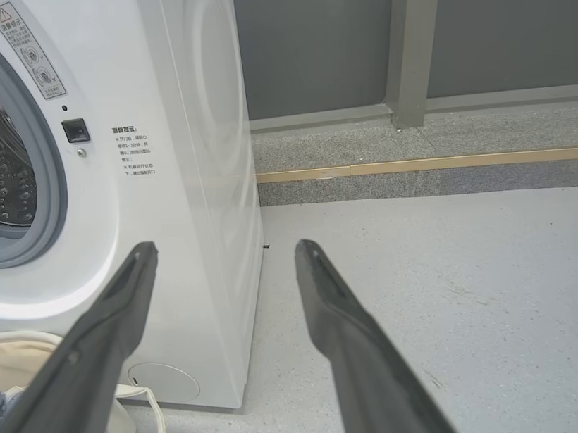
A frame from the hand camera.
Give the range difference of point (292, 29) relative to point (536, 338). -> Point (292, 29) is farther by 16.2 inches.
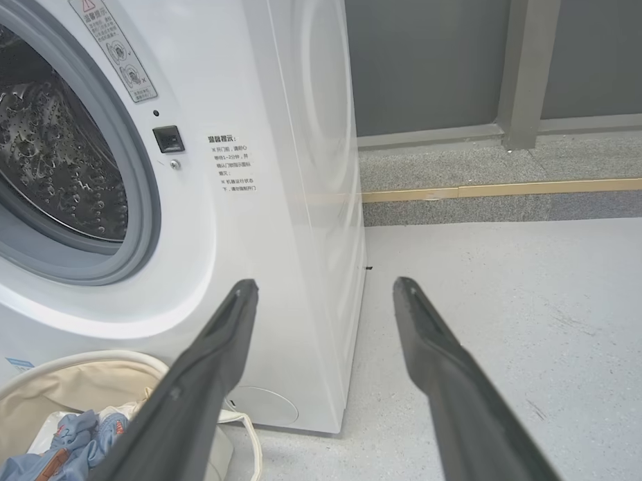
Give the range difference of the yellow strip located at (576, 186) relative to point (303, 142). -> The yellow strip located at (576, 186) is farther by 20.6 inches.
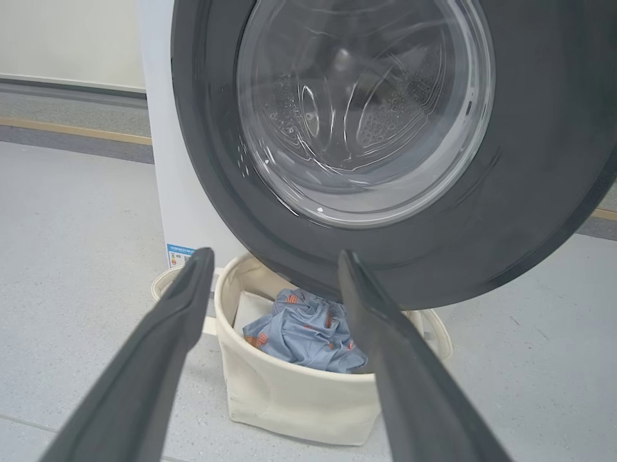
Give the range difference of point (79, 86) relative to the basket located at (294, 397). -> Point (79, 86) is farther by 38.2 inches.
